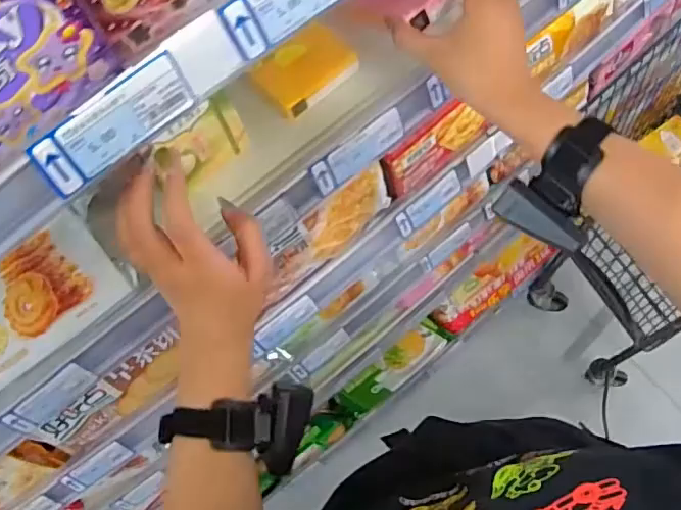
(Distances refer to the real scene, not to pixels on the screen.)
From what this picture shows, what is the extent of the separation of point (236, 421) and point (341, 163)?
232 mm

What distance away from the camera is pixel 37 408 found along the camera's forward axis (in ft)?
1.636

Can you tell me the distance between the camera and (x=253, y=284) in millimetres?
417

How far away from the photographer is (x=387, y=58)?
0.550 meters

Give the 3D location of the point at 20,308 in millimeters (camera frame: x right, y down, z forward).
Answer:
(-250, 51, 452)

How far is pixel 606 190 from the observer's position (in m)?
0.396

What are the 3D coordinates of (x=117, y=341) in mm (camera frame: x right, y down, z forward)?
(-189, 80, 516)

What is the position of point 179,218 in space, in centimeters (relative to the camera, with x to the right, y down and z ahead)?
(-9.7, -2.0, 37.3)

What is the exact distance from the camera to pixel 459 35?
432 mm

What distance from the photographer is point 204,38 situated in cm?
32.5

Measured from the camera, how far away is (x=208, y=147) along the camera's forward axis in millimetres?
501

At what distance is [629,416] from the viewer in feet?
4.303

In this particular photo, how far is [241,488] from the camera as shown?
0.415 m
